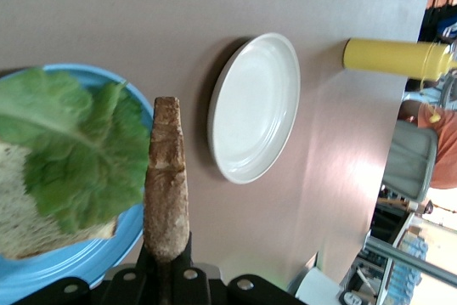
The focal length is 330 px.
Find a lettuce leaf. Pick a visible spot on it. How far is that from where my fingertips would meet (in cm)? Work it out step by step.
Where the fingertips would meet: at (169, 250), depth ~ 16.4 cm
Lettuce leaf: at (87, 139), depth ~ 24.4 cm
Ahead = object depth - fingertip depth = 24.4 - 16.4 = 8.0 cm
Right of the fingertips ~ -6.5 cm
Down from the fingertips ~ -5.2 cm
Total distance = sqrt(ahead**2 + right**2 + down**2) = sqrt(8.0**2 + (-6.5)**2 + (-5.2)**2) = 11.5 cm
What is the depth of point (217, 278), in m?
0.13
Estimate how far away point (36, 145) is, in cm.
23.0
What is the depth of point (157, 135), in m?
0.15
